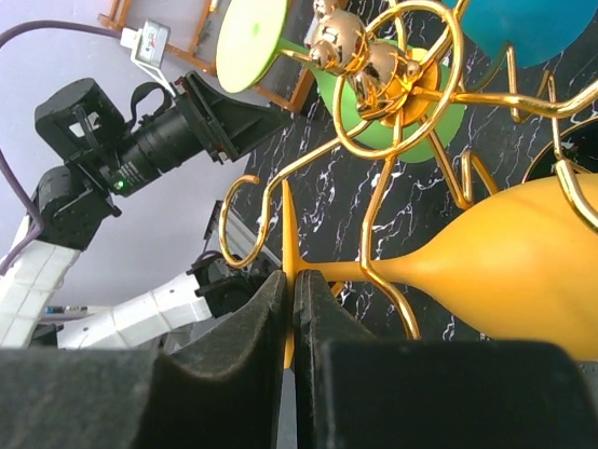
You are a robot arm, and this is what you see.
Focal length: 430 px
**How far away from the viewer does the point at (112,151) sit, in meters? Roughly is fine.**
0.44 meters

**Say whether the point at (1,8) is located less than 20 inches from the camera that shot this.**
Nope

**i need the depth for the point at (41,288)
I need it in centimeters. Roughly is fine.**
48 centimeters

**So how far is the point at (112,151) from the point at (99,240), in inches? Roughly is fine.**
18 inches

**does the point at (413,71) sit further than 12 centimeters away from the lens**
Yep

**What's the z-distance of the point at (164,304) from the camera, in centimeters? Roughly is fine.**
59 centimeters

